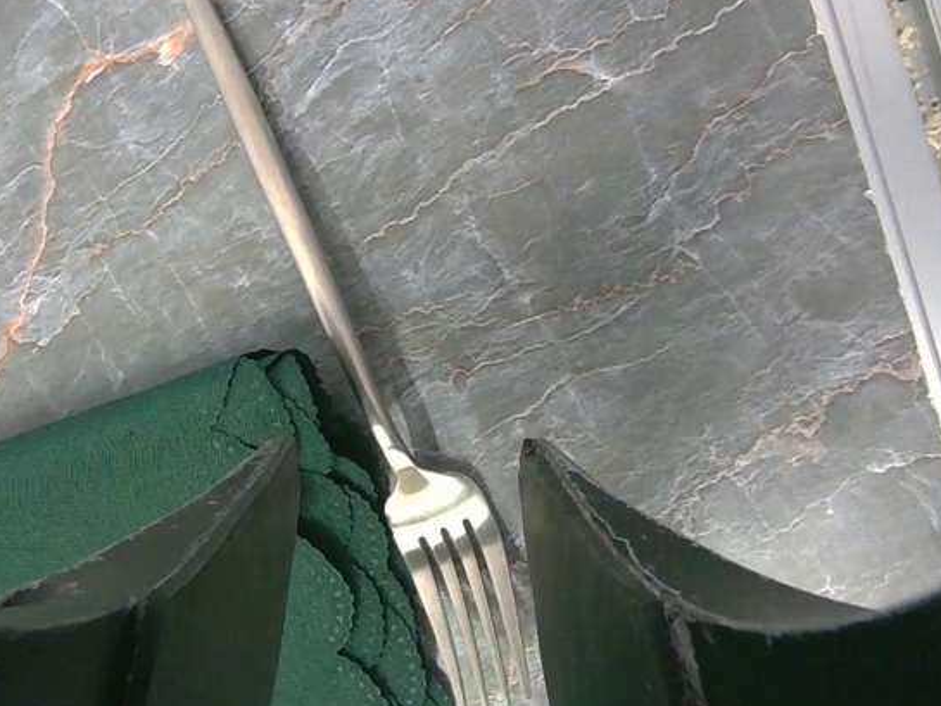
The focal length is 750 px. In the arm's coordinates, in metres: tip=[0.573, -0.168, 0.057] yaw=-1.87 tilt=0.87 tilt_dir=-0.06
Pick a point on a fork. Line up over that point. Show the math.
Fork: at (437, 510)
Spot straight below the gripper: (454, 428)
Error right in the picture ≈ -0.005 m
Error up in the picture ≈ -0.020 m
Picture right, in the arm's axes = (cos(yaw), sin(yaw)) = (cos(-1.87), sin(-1.87)) = (-0.295, -0.956)
Picture up, in the arm's axes = (-sin(yaw), cos(yaw)) = (0.956, -0.295)
Move = error right * picture right + error up * picture up = -0.005 * (-0.295, -0.956) + (-0.020) * (0.956, -0.295) = (-0.018, 0.011) m
New position = tip + move = (0.573, -0.168) + (-0.018, 0.011) = (0.555, -0.157) m
Length of the move = sqrt((-0.018)^2 + 0.011^2) = 0.021 m
Lined up before the move (within 0.02 m)? 0.021 >= 0.02, so no
